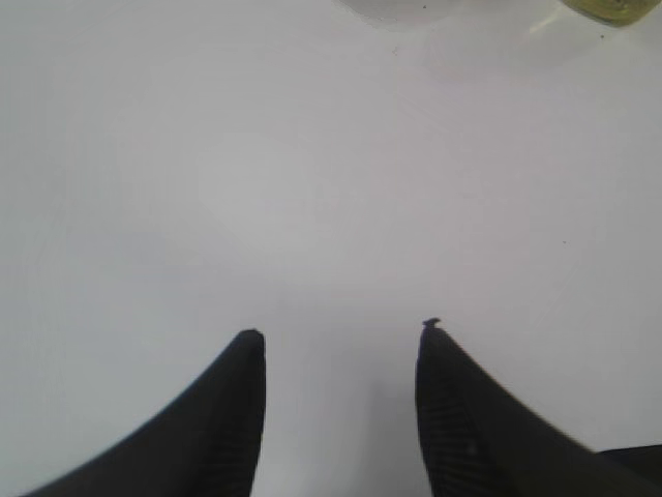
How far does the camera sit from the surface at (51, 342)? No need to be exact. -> 32cm
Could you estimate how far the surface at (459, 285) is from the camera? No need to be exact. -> 32cm
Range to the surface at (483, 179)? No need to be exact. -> 32cm
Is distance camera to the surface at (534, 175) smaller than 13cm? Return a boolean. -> false
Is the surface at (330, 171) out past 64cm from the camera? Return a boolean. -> false
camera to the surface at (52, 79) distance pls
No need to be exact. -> 33cm
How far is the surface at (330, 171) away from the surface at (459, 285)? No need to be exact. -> 11cm
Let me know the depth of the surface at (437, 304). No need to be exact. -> 32cm
